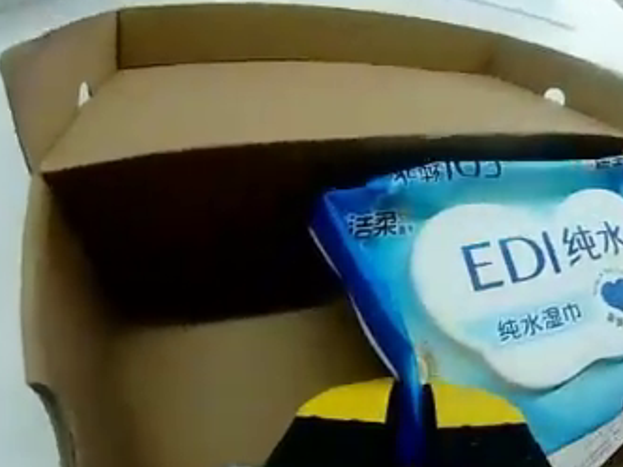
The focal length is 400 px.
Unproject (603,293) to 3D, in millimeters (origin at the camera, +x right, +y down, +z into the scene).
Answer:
(105, 25, 115)

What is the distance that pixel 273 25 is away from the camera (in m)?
0.230

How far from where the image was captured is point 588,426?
0.324 ft

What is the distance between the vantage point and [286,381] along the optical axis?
0.171m

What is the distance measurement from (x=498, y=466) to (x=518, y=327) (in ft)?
0.186

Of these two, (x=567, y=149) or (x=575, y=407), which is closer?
(x=575, y=407)

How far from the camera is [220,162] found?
0.399 ft

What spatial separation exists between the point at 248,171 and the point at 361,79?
120 mm

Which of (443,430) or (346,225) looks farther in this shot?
(346,225)

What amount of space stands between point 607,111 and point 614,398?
7.33 inches

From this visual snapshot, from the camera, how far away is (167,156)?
11.4cm

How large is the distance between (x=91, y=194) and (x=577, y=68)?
0.291 meters

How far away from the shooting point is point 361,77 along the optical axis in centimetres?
22.2

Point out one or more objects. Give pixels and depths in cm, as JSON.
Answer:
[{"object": "brown cardboard shoe box", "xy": [359, 38], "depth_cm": 24.9}]

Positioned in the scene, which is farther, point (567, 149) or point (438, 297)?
point (567, 149)

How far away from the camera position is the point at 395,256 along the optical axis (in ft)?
0.405

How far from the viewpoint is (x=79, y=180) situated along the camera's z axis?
10.9cm

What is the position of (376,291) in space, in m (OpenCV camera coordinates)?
(0.019, 0.017, 0.114)
